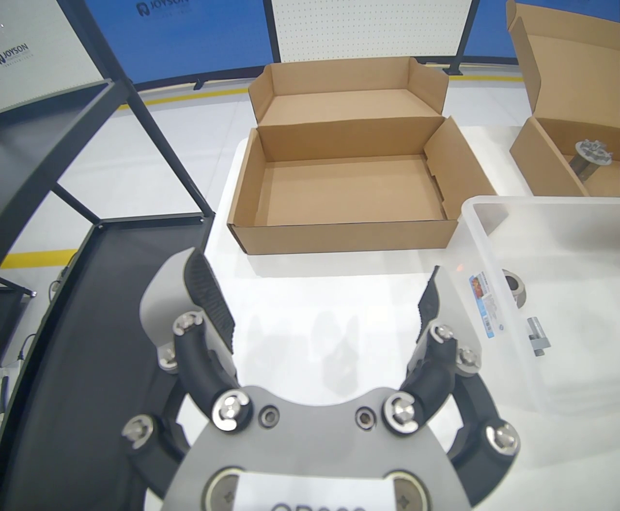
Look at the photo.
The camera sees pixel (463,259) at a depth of 9 in.
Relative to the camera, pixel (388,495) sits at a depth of 2 in.
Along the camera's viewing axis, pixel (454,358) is 3 in out.
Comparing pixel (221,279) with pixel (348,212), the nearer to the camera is pixel (221,279).
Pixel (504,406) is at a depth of 8 in.
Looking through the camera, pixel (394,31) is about 47 in away.
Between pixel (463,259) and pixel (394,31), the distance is 64 in.
